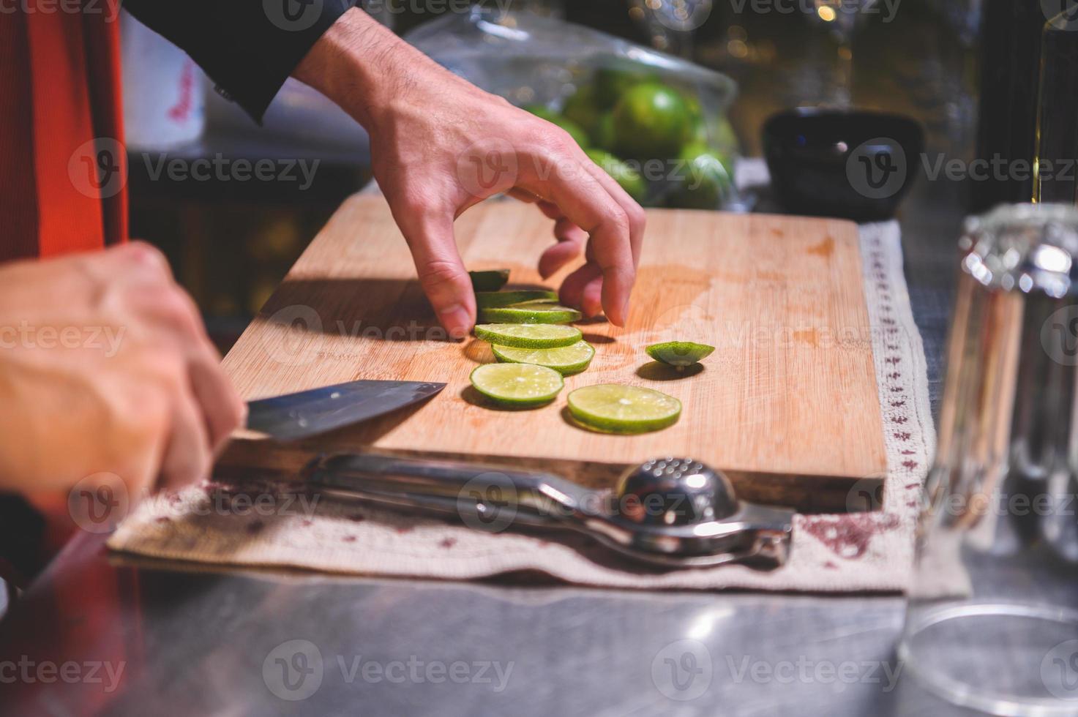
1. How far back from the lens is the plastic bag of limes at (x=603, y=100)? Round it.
108 centimetres
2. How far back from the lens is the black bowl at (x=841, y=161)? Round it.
96 centimetres
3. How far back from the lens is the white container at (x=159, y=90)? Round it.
110 centimetres
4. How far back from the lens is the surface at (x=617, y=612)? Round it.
61 centimetres
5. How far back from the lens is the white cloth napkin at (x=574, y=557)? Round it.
63 centimetres
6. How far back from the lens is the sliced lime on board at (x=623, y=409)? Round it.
70 centimetres
